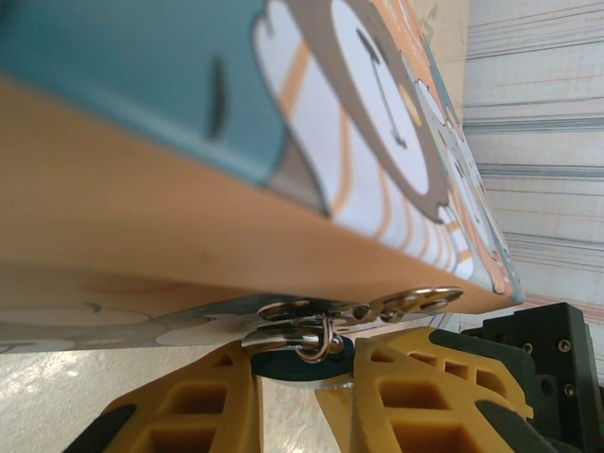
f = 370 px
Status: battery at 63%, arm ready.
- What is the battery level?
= The battery level is 63%.
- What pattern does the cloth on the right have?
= It has thin stripes on a pale background.
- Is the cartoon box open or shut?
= Shut
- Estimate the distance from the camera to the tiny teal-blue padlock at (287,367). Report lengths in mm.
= 83
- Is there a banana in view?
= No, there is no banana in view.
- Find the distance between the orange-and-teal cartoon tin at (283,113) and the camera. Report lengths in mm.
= 43
